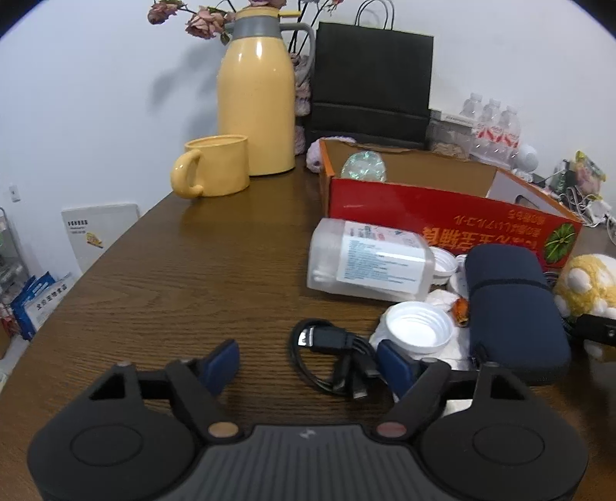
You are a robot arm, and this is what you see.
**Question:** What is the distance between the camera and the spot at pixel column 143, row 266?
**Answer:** Estimated at 236mm.

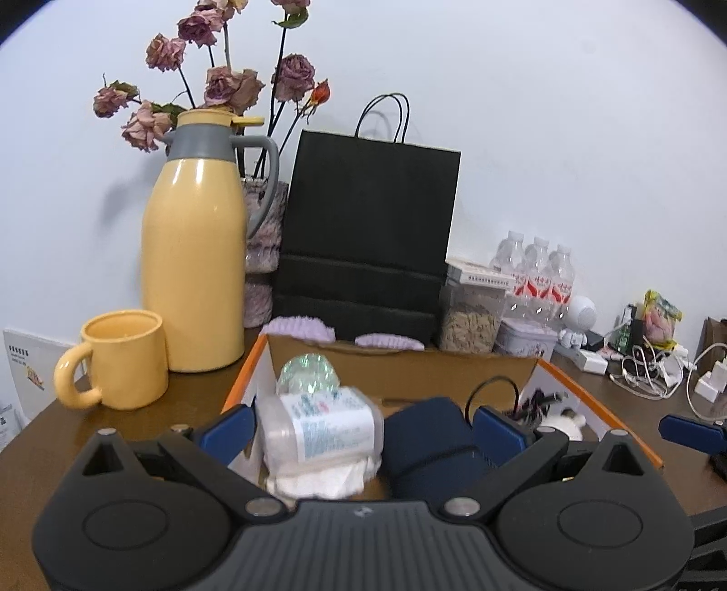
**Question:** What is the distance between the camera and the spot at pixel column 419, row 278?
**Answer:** Estimated at 507mm.

